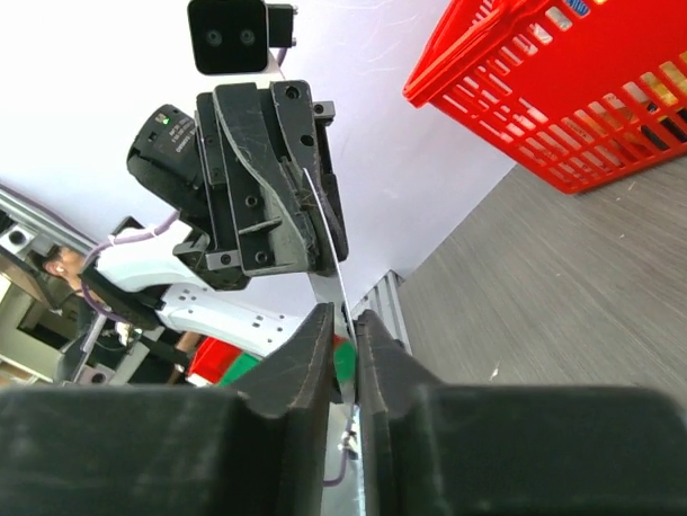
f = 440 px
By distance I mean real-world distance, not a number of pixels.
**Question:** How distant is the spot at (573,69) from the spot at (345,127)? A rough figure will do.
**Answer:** 16 inches

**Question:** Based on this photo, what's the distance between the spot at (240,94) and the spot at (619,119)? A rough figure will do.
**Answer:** 14 inches

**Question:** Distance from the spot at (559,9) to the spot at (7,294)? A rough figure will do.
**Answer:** 167 inches

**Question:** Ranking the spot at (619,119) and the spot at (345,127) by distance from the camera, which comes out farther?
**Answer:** the spot at (345,127)

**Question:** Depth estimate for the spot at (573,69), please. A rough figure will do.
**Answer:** 15 inches

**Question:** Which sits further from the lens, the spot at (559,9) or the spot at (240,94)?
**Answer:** the spot at (559,9)

